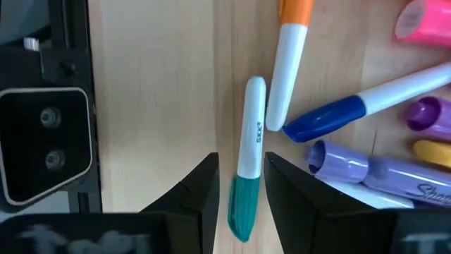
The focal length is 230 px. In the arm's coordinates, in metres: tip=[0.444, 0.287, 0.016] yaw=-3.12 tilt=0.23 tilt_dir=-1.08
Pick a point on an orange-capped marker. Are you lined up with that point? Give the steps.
Orange-capped marker: pixel (285, 64)
Where the gripper would land: (247, 162)
Offset right in the picture ≈ 0.018 m
Offset up in the picture ≈ 0.047 m
Picture right, in the arm's axes = (cos(yaw), sin(yaw)) = (cos(-3.12), sin(-3.12)) = (-1.000, -0.022)
Picture up, in the arm's axes = (-sin(yaw), cos(yaw)) = (0.022, -1.000)
Move = offset right * picture right + offset up * picture up = 0.018 * (-1.000, -0.022) + 0.047 * (0.022, -1.000) = (-0.017, -0.047) m
Target = tip + move = (0.444, 0.287) + (-0.017, -0.047) = (0.427, 0.240) m
Length of the move = sqrt((-0.017)^2 + (-0.047)^2) = 0.050 m
Lined up (within 0.02 m)? 0.050 >= 0.02, so no
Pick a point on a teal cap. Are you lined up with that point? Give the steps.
Teal cap: pixel (244, 204)
Where the gripper would land: (247, 162)
Offset right in the picture ≈ 0.000 m
Offset up in the picture ≈ -0.023 m
Picture right, in the arm's axes = (cos(yaw), sin(yaw)) = (cos(-3.12), sin(-3.12)) = (-1.000, -0.022)
Picture up, in the arm's axes = (-sin(yaw), cos(yaw)) = (0.022, -1.000)
Move = offset right * picture right + offset up * picture up = 0.000 * (-1.000, -0.022) + (-0.023) * (0.022, -1.000) = (-0.001, 0.023) m
Target = tip + move = (0.444, 0.287) + (-0.001, 0.023) = (0.443, 0.310) m
Length of the move = sqrt((-0.001)^2 + 0.023^2) = 0.023 m
Lined up (within 0.02 m)? 0.023 >= 0.02, so no
